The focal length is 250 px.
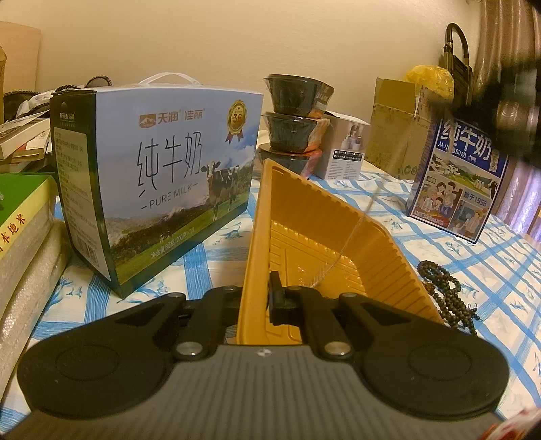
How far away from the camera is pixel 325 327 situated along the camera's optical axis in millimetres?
70

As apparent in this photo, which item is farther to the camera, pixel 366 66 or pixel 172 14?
pixel 366 66

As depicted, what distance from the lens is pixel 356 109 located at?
4.183 ft

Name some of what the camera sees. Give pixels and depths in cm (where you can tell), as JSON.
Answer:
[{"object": "small white box", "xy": [345, 149], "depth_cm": 66.0}, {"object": "large milk carton", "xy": [158, 175], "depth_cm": 22.5}, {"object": "thin silver chain", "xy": [345, 246]}, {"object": "dark beaded bracelet", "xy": [443, 287]}, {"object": "orange plastic tray", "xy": [305, 237], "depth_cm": 34.5}]

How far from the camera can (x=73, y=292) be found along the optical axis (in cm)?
21.0

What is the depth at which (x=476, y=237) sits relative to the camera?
481 mm

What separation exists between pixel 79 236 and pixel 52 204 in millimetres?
65

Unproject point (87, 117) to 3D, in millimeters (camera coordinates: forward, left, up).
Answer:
(145, 132, 72)

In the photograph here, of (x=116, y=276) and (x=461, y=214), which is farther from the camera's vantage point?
(x=461, y=214)

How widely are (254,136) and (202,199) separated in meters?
0.135

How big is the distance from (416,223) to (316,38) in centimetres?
103.8

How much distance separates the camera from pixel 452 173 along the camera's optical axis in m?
0.474

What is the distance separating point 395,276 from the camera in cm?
26.4

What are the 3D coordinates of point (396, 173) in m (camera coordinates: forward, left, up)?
(0.917, -0.541, 0.168)

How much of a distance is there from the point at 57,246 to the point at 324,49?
4.382 feet

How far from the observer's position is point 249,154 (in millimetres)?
381

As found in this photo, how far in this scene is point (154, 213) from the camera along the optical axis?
0.777 feet

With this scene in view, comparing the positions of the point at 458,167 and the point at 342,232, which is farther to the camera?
the point at 458,167
